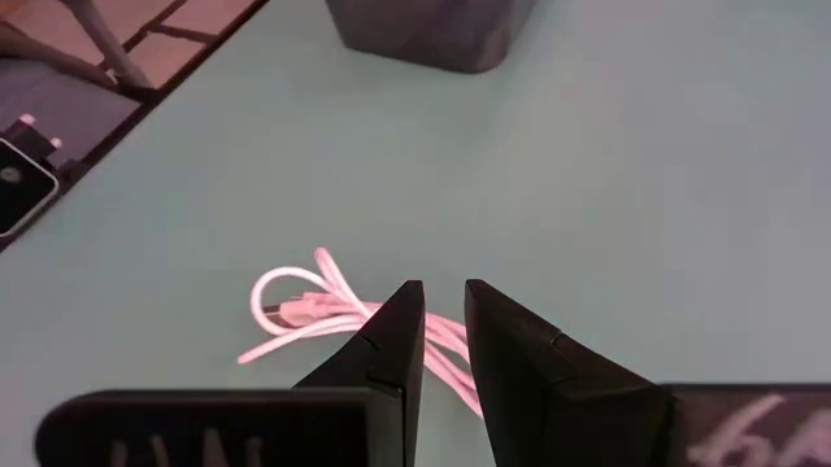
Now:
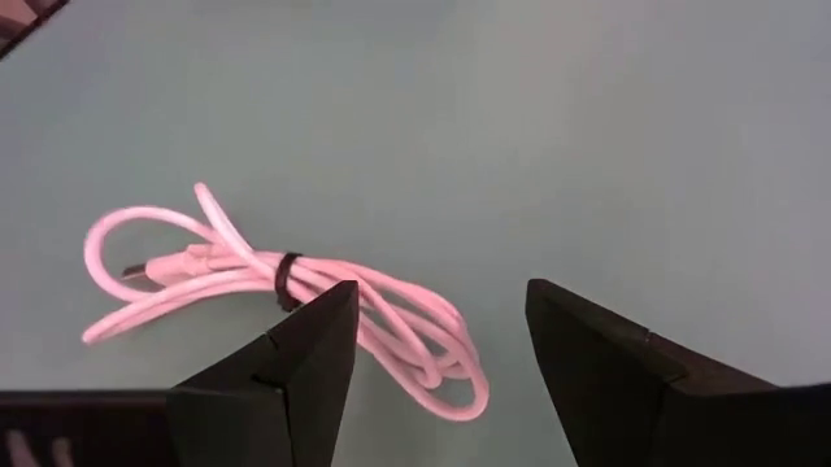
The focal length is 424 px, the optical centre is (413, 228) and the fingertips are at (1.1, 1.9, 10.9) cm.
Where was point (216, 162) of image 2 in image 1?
[326, 230]
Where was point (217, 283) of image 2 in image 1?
[335, 324]
